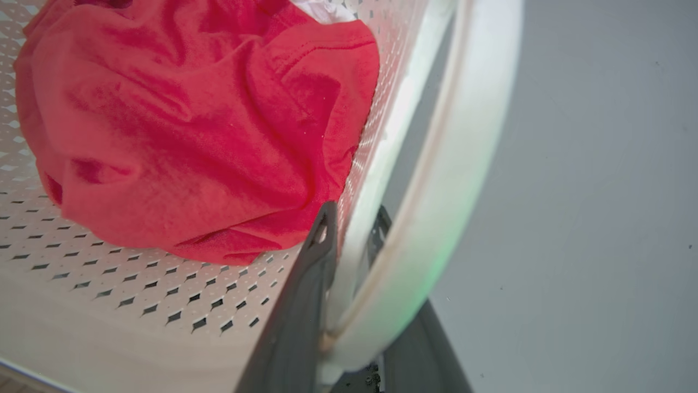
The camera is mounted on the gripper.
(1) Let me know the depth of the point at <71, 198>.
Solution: Roughly 0.164 m from the viewpoint.
